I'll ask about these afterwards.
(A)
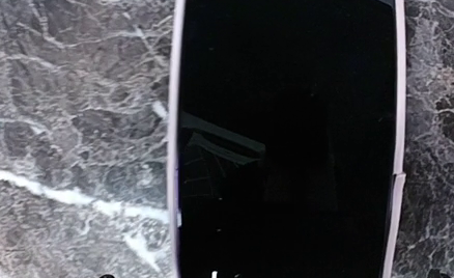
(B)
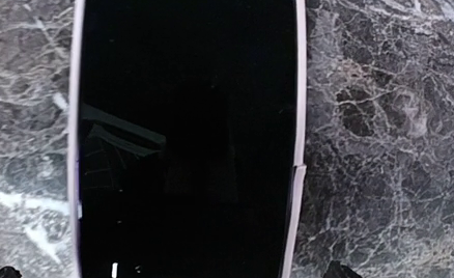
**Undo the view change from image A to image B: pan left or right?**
Left.

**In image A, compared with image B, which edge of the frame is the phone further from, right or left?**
Left.

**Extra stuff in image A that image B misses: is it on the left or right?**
Left.

